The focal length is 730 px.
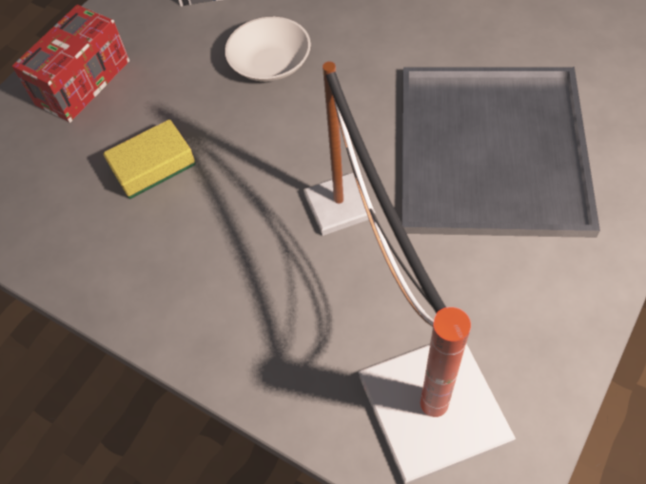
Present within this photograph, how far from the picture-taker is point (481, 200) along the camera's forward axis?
2.830ft

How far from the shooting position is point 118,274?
844 millimetres

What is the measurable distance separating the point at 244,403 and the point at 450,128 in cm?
42.7

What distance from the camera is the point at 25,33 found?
2.296 m

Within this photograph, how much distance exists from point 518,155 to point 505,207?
0.079m

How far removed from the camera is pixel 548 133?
2.975 ft

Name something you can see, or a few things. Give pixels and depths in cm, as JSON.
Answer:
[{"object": "tray", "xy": [496, 153], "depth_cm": 89.6}, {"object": "box", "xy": [72, 63], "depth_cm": 92.5}, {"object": "bowl", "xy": [267, 48], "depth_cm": 101.0}, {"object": "sponge", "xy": [149, 159], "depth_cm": 88.7}]

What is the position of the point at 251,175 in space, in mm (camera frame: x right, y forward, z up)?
(-89, 906, 83)

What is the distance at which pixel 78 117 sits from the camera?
3.191 feet

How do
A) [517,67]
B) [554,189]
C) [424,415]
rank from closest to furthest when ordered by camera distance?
[424,415], [554,189], [517,67]

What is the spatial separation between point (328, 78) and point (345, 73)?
0.320m

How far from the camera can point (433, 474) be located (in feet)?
2.317

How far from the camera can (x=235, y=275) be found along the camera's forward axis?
32.84 inches

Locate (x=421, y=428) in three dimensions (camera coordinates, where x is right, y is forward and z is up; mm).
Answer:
(97, 717, -183)

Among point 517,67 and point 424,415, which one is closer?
point 424,415

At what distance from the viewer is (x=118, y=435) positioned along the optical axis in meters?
1.612

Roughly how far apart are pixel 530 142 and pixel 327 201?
0.264 m
